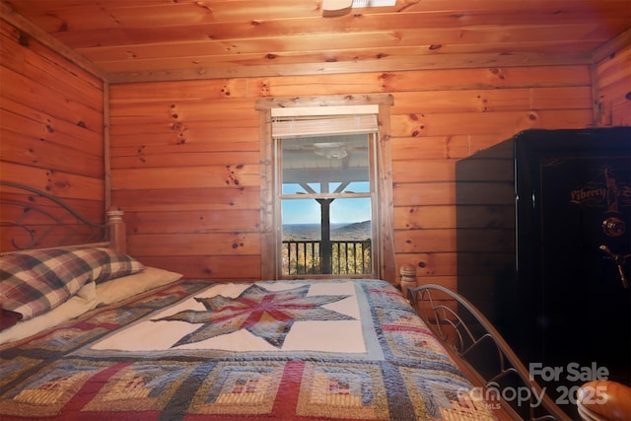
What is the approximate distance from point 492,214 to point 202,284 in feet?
5.93

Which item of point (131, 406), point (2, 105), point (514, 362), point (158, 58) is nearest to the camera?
point (131, 406)

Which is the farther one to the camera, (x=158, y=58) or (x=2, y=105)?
(x=158, y=58)

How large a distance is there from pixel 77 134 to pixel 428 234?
9.20 feet

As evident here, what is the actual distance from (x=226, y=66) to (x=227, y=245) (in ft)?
4.91

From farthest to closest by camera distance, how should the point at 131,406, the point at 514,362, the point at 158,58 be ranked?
1. the point at 158,58
2. the point at 514,362
3. the point at 131,406

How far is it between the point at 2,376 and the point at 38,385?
0.47 feet

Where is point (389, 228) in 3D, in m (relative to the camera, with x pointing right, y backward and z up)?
(0.60, -2.24, -0.14)

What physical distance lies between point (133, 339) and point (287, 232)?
5.12ft

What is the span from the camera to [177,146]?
7.72 feet

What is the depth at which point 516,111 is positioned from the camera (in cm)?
220

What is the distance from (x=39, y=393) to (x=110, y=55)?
2.38m

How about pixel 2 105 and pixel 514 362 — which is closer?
pixel 514 362

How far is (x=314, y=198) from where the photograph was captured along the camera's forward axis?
2402 millimetres

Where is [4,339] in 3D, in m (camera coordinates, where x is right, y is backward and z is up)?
(-1.07, -0.96, -0.45)

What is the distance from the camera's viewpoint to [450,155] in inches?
87.2

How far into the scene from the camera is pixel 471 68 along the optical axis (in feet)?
7.29

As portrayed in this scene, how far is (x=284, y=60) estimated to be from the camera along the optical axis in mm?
2236

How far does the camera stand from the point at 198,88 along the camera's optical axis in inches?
92.7

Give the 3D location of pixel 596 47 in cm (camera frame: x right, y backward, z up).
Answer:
(212, -209, 123)

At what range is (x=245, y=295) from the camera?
59.8 inches

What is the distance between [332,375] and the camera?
2.33ft

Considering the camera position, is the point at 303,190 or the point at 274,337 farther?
the point at 303,190
